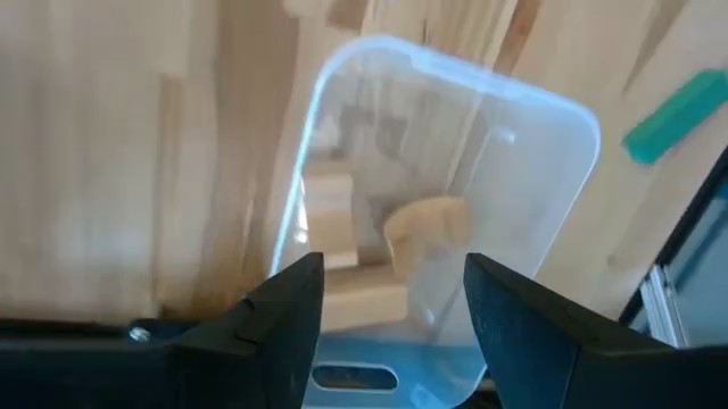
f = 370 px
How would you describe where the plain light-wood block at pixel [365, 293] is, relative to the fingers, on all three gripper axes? Relative to the gripper's fingertips, the plain light-wood block at pixel [365, 293] is positioned 11mm to the left, 82mm down and 115mm forward.
